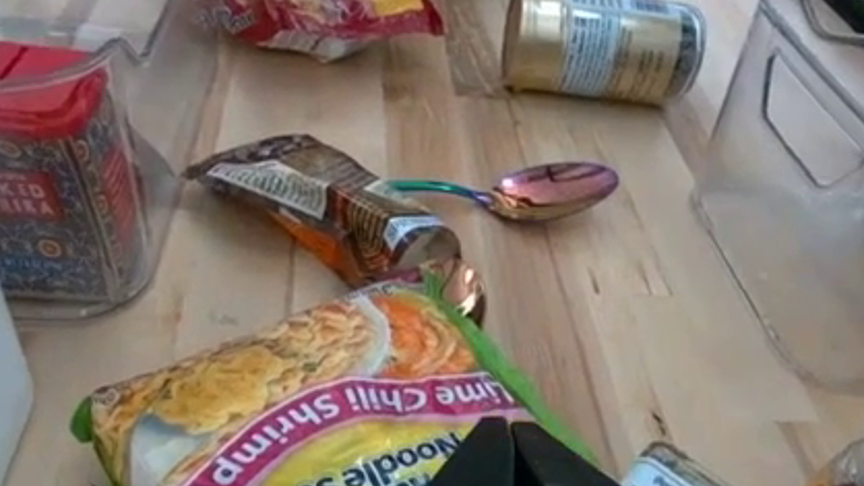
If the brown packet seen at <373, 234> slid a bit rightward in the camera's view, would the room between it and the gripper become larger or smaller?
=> smaller
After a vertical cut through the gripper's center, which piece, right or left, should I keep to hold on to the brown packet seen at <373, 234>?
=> left
